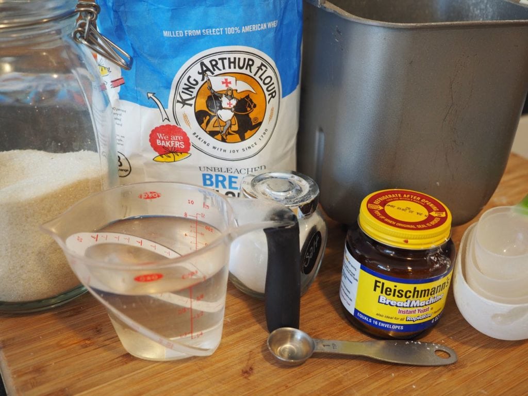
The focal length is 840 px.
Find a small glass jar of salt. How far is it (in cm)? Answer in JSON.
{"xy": [256, 241], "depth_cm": 50.7}
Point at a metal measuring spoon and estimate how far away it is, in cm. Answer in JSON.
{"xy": [383, 349], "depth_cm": 47.9}
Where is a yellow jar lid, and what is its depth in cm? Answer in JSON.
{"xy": [404, 219], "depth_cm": 48.1}
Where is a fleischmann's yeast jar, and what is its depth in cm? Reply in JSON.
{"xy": [397, 264], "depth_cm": 47.4}
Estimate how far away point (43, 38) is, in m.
0.48
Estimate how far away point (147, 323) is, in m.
0.46
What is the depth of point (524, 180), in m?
0.67
